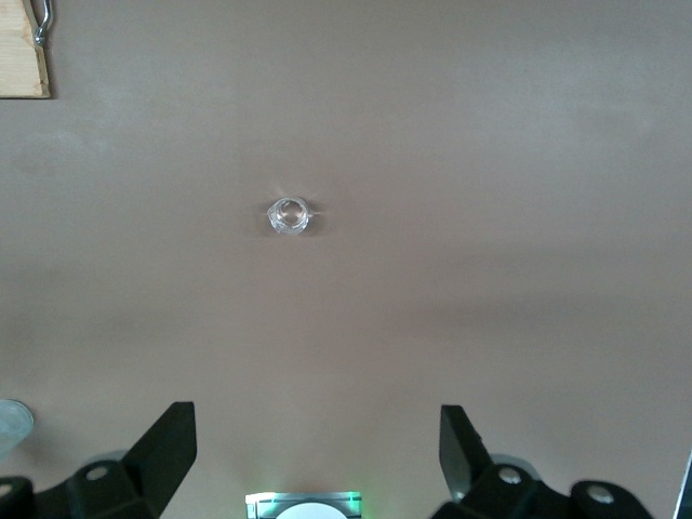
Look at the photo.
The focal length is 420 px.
In camera coordinates, the surface at (223, 336) has a depth of 634 mm.
In the depth comparison of the surface at (62, 117) and the surface at (332, 503), the closer one is the surface at (62, 117).
The surface at (515, 315) is at a depth of 647 mm.
The z-distance from the camera to the surface at (181, 56) is 535 mm.
The surface at (193, 225) is at a depth of 590 mm.
Along the camera's viewing axis, the surface at (652, 164) is 598 mm out.
